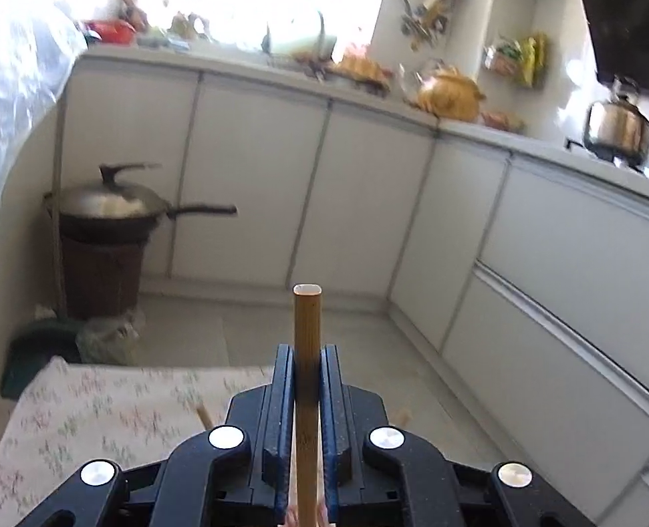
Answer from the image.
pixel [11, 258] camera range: 0.77 m
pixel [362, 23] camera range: 1.67 m
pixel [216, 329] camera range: 1.23 m
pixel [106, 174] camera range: 0.92 m
